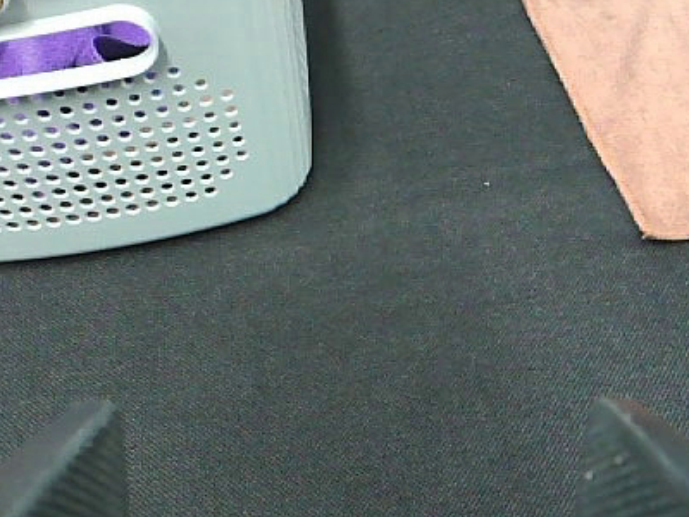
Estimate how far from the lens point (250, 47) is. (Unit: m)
I'd say 0.384 meters.

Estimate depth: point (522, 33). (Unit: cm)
Looks like 56.6 centimeters.

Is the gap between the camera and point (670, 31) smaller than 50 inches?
Yes

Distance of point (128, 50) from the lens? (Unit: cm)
Approximately 40.4 centimeters.

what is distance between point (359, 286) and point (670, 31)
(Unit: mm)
Estimated: 286 millimeters.

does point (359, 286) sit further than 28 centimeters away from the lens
Yes

